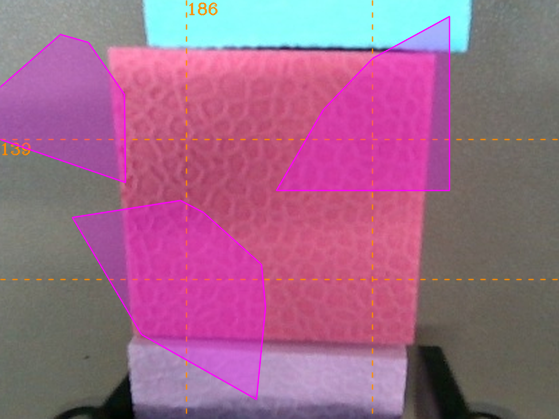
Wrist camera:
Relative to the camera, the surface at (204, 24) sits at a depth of ten centimetres.
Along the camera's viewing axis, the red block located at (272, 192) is ten centimetres out.
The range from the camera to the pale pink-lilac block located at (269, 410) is eleven centimetres.
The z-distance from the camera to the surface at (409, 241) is ten centimetres.
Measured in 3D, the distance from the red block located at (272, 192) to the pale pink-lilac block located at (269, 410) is five centimetres.
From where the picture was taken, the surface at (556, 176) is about fifteen centimetres away.
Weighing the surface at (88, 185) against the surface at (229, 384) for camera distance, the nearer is the surface at (229, 384).
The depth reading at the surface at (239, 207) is ten centimetres.
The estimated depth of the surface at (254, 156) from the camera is ten centimetres.
